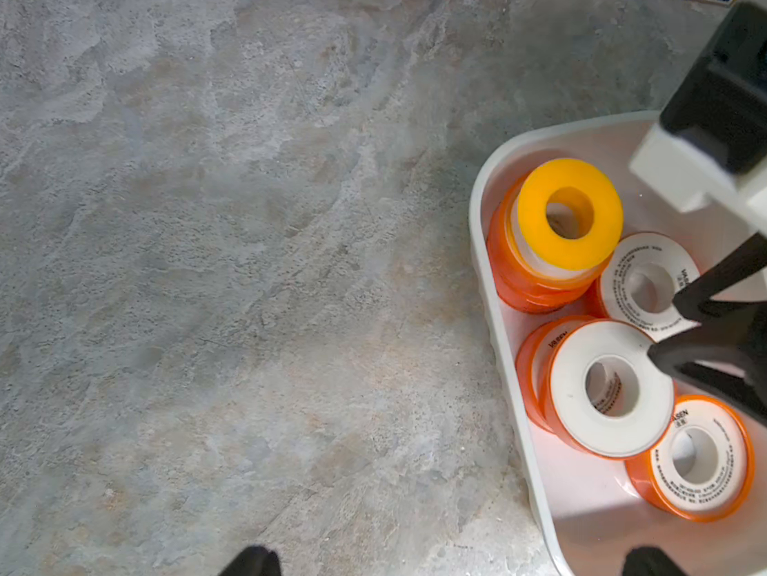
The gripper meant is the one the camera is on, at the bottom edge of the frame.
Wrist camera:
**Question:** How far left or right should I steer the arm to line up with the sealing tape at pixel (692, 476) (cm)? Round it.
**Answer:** right 15cm

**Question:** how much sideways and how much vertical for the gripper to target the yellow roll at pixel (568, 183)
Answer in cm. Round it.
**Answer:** right 6cm / up 3cm

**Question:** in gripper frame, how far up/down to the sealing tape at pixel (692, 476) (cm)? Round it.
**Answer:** down 13cm

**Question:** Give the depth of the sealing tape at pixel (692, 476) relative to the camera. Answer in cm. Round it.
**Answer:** ~29cm

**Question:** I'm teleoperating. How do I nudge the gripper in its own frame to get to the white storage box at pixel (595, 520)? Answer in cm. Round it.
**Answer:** right 9cm / down 16cm / forward 14cm

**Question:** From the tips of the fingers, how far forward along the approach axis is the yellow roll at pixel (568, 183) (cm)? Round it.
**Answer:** ~19cm

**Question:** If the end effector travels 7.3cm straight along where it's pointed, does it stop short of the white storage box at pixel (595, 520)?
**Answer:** yes

